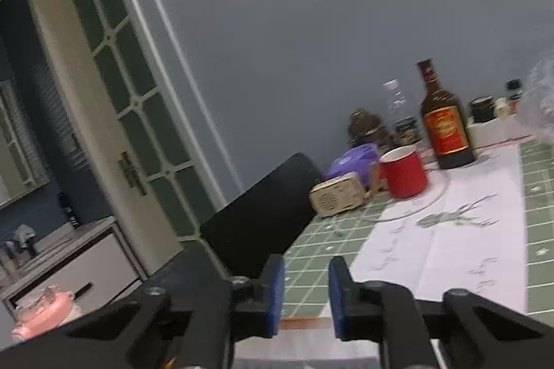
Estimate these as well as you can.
(1) If a card slides sideways across the lens and the dark bottle at 447,119 is still visible after the purple lid is hidden, which side did the card come from, left or right?
Solution: Left
(2) Is it true that the red mug is anywhere but the left half of the image?
Solution: Yes
